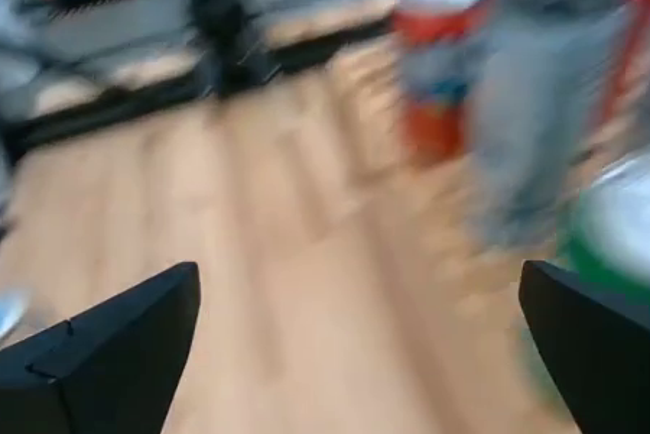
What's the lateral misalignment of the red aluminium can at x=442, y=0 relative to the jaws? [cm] Right 6.0 cm.
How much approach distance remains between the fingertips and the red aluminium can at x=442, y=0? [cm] 20.1 cm.
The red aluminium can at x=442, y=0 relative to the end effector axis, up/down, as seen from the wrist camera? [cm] Up 6.8 cm.
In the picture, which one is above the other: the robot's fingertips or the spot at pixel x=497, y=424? The robot's fingertips.
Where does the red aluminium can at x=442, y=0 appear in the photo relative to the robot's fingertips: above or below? Above.
